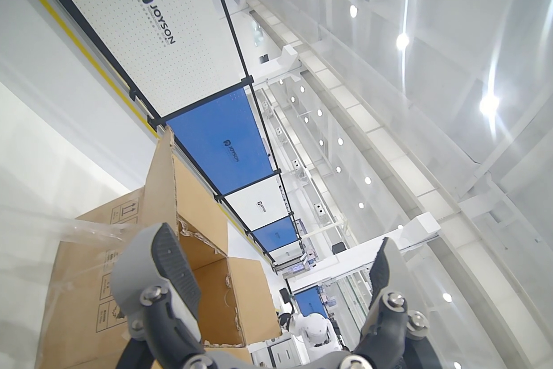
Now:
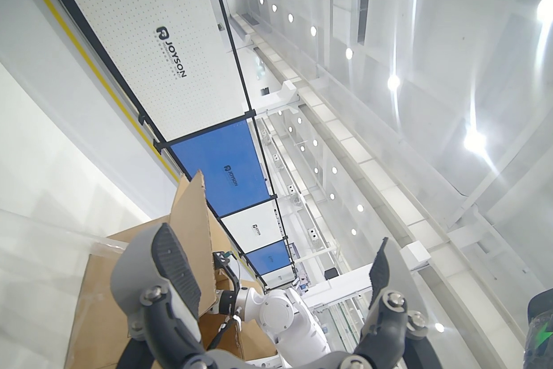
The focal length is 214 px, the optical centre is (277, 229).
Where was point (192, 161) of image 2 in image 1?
[189, 136]
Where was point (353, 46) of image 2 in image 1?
[357, 3]
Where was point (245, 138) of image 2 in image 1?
[245, 111]
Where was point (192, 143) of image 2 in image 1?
[188, 117]
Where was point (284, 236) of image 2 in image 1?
[290, 212]
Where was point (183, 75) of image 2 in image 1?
[171, 41]
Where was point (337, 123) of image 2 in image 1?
[342, 89]
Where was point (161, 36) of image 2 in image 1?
[144, 0]
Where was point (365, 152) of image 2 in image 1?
[372, 120]
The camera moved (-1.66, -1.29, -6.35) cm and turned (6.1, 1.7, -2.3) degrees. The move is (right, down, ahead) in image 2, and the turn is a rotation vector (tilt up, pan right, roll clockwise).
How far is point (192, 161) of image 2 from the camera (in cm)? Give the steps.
Match in image 1: (189, 136)
Lens distortion: small
Corrected for the turn = (189, 136) rotated by (-6.1, -1.7, 2.3) degrees = (188, 158)
Disparity in x = 188 − 192 = -4 px, too small to triangulate
Depth by eye ≈ 264.0 cm
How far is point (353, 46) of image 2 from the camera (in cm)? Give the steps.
Match in image 1: (357, 3)
Lens distortion: too large to triangulate
Depth by eye ≈ 491.2 cm
